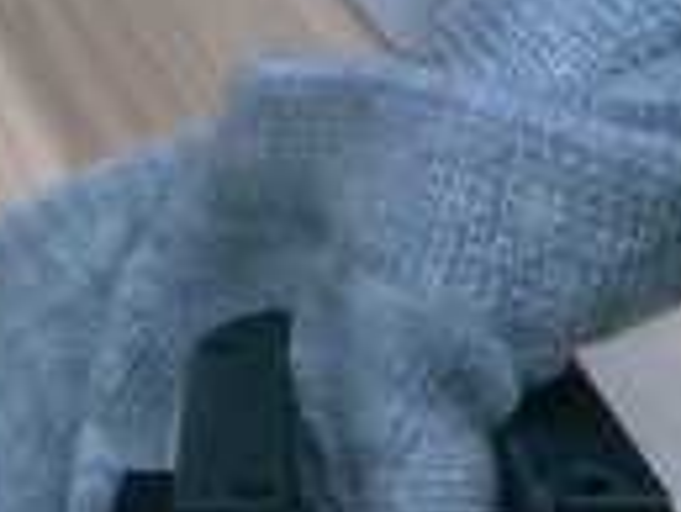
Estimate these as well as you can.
Measured from the camera, the closer of the spot at pixel (124, 34) and the spot at pixel (340, 356) is the spot at pixel (340, 356).
Given the grey sock at (430, 303) and the spot at pixel (113, 134), the farther one from the lens is the spot at pixel (113, 134).
Between the spot at pixel (39, 282) and the spot at pixel (166, 60), the lens is nearest to the spot at pixel (39, 282).
